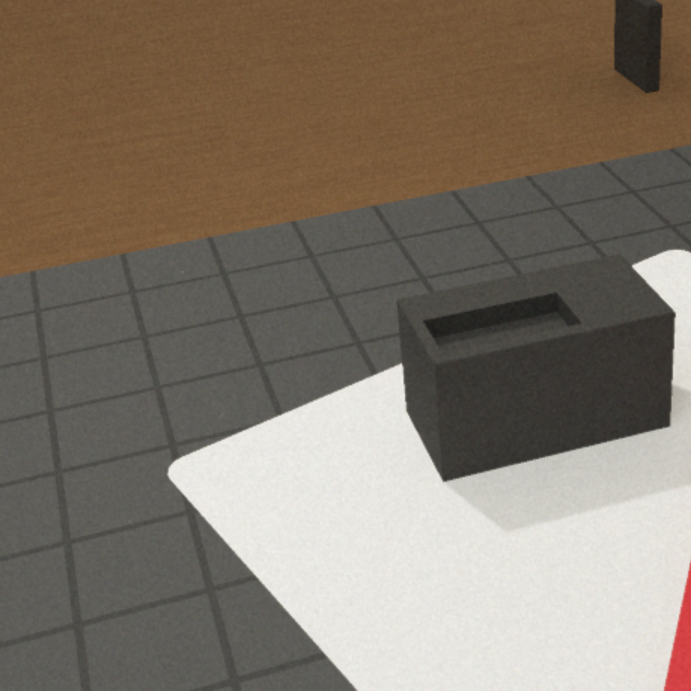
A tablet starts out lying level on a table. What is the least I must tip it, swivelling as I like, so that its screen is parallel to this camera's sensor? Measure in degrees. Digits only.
58

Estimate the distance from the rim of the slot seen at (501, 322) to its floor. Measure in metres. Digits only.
0.01

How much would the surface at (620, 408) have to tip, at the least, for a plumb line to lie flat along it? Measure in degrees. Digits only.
0

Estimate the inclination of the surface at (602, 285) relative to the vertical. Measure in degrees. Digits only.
90

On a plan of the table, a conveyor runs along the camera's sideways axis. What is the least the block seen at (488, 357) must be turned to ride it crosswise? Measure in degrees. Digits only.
80

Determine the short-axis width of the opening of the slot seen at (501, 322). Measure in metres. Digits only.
0.03

